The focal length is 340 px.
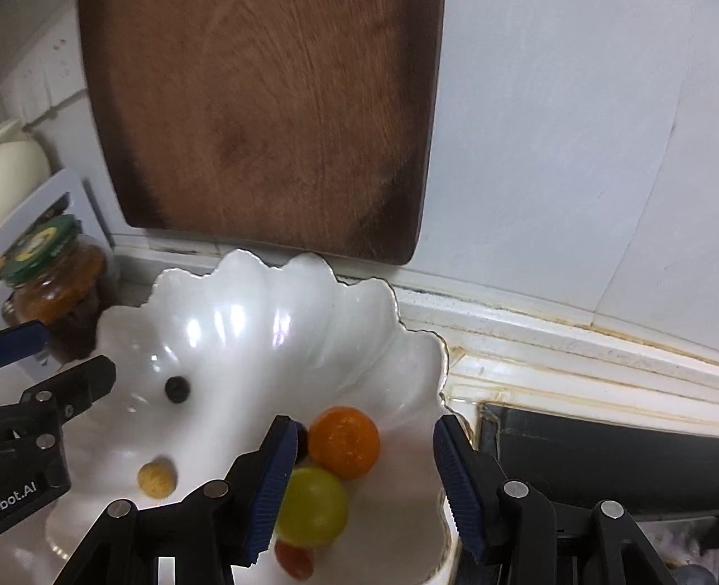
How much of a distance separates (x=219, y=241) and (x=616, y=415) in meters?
0.391

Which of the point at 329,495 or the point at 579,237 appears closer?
the point at 329,495

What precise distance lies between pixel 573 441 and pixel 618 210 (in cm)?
17.2

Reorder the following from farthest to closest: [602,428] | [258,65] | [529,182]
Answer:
[602,428]
[529,182]
[258,65]

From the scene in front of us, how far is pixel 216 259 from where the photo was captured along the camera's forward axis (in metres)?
0.311

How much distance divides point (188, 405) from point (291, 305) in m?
0.115

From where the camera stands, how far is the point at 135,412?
8.63 inches

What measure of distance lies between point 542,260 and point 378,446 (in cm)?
16.8

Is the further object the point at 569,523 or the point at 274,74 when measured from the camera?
the point at 274,74

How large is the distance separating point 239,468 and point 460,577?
171mm

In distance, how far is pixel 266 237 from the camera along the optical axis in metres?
0.233

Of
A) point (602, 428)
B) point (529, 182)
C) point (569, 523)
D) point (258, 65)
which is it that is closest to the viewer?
point (569, 523)

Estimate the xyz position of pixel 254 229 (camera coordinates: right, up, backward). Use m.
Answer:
(-0.073, 0.045, -0.231)

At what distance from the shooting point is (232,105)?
0.172 meters

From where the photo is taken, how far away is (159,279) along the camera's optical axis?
0.248 m

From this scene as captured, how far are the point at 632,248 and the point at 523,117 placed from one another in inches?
4.72

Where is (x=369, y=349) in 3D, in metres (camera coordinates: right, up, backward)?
(0.007, -0.041, -0.244)

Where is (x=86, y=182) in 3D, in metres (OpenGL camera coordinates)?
(-0.305, 0.134, -0.283)

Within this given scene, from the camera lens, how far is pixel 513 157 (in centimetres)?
18.0

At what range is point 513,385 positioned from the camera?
0.253 meters

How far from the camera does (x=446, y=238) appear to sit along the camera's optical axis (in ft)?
0.768

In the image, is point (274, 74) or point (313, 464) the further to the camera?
point (313, 464)

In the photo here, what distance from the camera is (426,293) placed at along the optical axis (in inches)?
10.71
